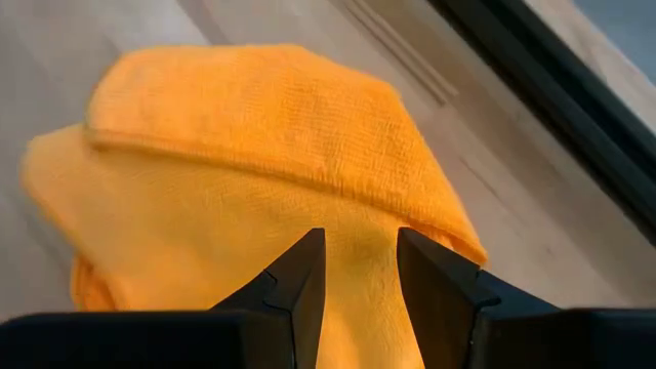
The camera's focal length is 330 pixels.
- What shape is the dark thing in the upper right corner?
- A long, straight bar
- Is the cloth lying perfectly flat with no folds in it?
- No, the cloth is folded over on itself.
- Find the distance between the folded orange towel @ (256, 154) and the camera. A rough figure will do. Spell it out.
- One hundred seventeen millimetres.
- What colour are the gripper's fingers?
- Black
